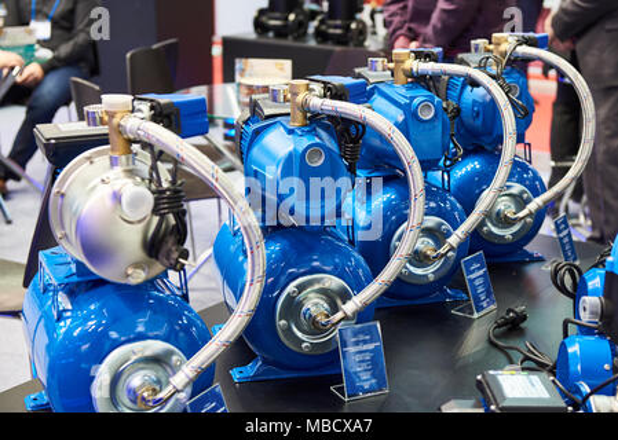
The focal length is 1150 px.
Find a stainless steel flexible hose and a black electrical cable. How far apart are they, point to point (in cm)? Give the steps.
Stainless steel flexible hose: pixel (247, 231), depth ≈ 178.1 cm
Black electrical cable: pixel (164, 209), depth ≈ 185.0 cm
Offset in the image plane ≈ 14.1 cm
Depth offset = 185.0 - 178.1 = 6.9 cm
Total distance = √(offset in the image plane² + depth offset²) = √(14.1² + 6.9²) = 15.7 cm
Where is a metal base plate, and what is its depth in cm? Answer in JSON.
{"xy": [273, 371], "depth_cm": 221.4}
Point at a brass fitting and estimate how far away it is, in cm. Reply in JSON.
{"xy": [114, 118], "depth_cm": 187.2}
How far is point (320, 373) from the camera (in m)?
2.230
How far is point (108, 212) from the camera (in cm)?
182.3
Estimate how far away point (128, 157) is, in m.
1.886
